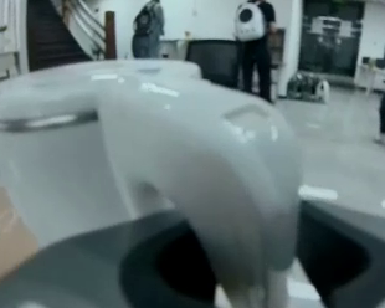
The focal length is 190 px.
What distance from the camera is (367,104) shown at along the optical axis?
238.9 centimetres

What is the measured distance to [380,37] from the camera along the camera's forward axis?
2.509 metres

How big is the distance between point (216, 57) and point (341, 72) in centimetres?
487.3

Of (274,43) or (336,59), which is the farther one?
(336,59)

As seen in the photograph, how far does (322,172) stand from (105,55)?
11.521 feet

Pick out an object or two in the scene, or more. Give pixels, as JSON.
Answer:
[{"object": "handle", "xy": [234, 190]}]

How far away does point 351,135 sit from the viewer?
166.1cm

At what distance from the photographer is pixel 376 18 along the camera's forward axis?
231.6 cm

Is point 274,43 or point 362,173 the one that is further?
point 274,43

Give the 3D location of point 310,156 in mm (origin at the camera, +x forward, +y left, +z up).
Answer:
(1506, -1057, -58)

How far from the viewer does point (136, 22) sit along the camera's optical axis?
243.5cm

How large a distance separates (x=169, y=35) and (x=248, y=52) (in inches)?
89.69

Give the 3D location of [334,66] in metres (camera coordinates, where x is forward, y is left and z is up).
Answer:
(3.771, -3.864, 2.374)

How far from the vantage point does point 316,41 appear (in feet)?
12.287

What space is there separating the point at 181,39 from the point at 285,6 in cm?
197.3

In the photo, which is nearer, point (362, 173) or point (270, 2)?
point (362, 173)

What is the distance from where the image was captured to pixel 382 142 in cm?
142.5

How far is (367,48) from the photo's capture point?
9.336 feet
